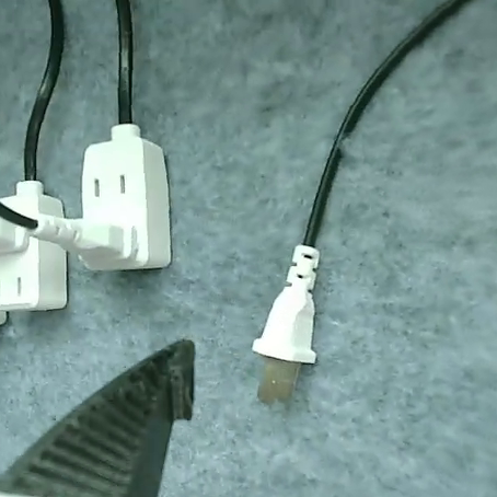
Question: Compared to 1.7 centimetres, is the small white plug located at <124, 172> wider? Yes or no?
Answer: yes

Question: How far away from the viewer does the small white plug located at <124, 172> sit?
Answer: roughly 18.4 centimetres

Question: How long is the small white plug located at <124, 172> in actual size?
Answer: roughly 5.6 centimetres

